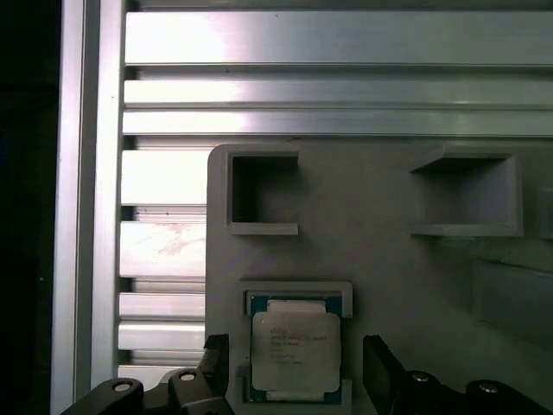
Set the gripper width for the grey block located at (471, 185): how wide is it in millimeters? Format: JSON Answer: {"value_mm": 46}
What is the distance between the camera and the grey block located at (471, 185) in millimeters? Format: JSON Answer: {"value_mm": 170}
